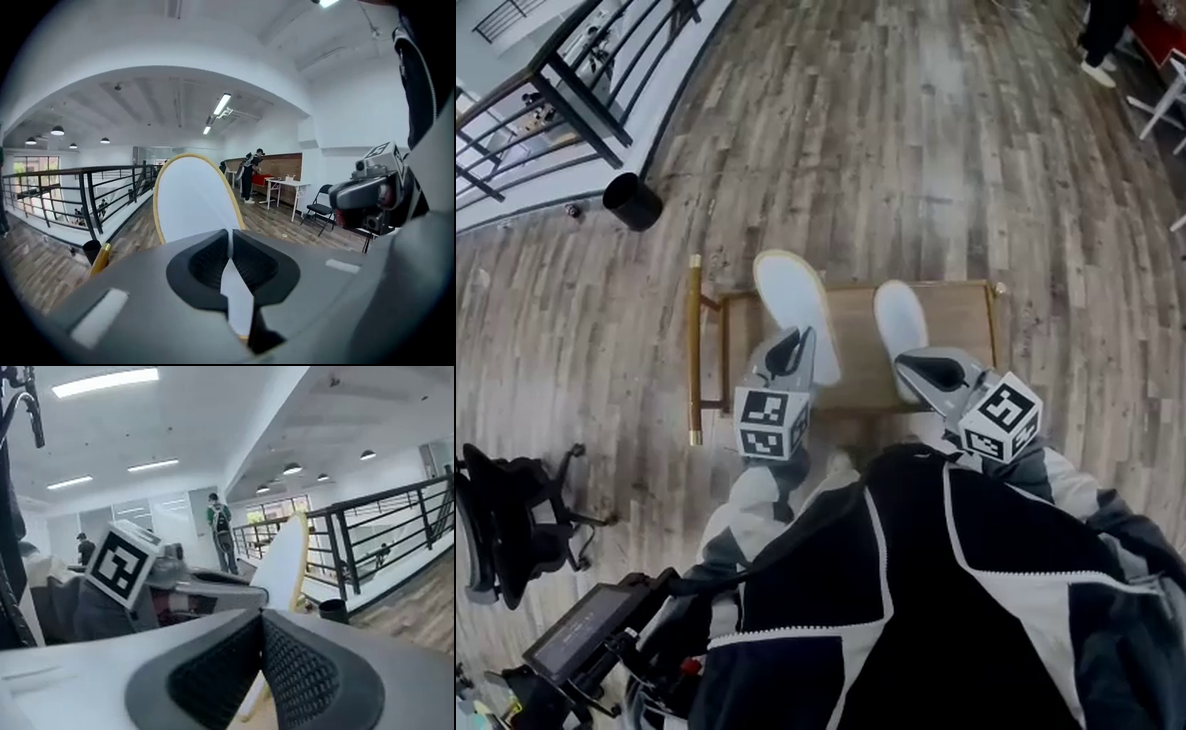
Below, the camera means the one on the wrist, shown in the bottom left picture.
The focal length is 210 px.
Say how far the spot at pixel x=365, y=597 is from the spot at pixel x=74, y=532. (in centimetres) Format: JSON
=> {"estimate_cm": 692.9}
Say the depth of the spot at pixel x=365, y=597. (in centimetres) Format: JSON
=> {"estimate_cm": 174.5}
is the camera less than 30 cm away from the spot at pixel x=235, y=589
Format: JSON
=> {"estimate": true}
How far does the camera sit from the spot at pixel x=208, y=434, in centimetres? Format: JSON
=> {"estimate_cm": 507.1}
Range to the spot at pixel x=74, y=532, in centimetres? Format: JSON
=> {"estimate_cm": 560.1}
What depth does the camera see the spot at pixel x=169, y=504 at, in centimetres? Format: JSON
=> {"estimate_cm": 584.7}
